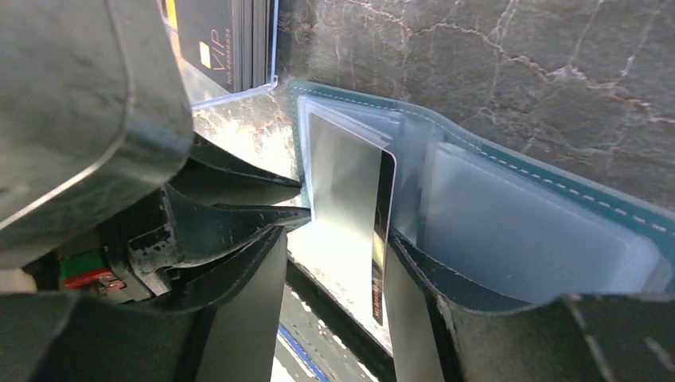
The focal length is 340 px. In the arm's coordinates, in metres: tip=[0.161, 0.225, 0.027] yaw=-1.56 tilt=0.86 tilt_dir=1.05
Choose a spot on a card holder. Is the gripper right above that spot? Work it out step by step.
Card holder: at (514, 235)
Spot straight below the gripper: (354, 220)
Offset right in the image ~ 0.065 m
Offset up in the image ~ 0.022 m, after correcting for the viewing angle (in raw pixels, the point is below the landing spot)
Image right, in the arm's axes = (cos(yaw), sin(yaw)) = (cos(-1.56), sin(-1.56)) = (0.011, -1.000)
Image up, in the arm's axes = (-sin(yaw), cos(yaw)) = (1.000, 0.011)
Move = offset right * image right + offset up * image up = 0.065 * (0.011, -1.000) + 0.022 * (1.000, 0.011) = (0.023, -0.065) m
Goal = tip + move = (0.161, 0.225) + (0.023, -0.065) = (0.184, 0.160) m
Distance to move = sqrt(0.023**2 + (-0.065)**2) = 0.069 m
Lined up (within 0.02 m)? 0.069 >= 0.02, so no
